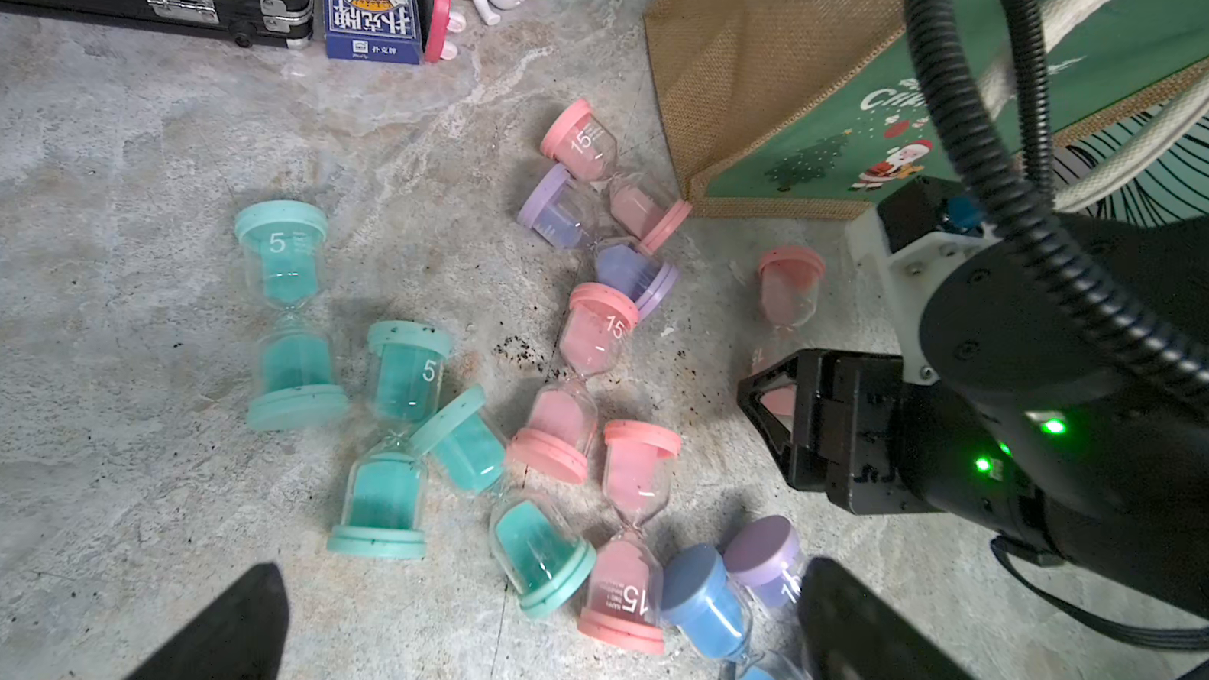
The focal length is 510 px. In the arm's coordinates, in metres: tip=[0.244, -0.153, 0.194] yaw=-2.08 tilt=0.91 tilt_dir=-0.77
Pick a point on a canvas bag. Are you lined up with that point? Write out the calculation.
Canvas bag: pixel (777, 44)
Where the gripper would land if it went straight down: (426, 540)
Offset right in the image ~ 0.173 m
Offset up in the image ~ 0.250 m
Image right, in the arm's axes = (cos(yaw), sin(yaw)) = (cos(-2.08), sin(-2.08)) = (-0.487, -0.873)
Image up, in the arm's axes = (-sin(yaw), cos(yaw)) = (0.873, -0.487)
Move = offset right * image right + offset up * image up = 0.173 * (-0.487, -0.873) + 0.250 * (0.873, -0.487) = (0.134, -0.273) m
New position = tip + move = (0.244, -0.153) + (0.134, -0.273) = (0.378, -0.426) m
Distance to move = sqrt(0.134**2 + (-0.273)**2) = 0.304 m
Lined up (within 0.02 m)? 0.304 >= 0.02, so no
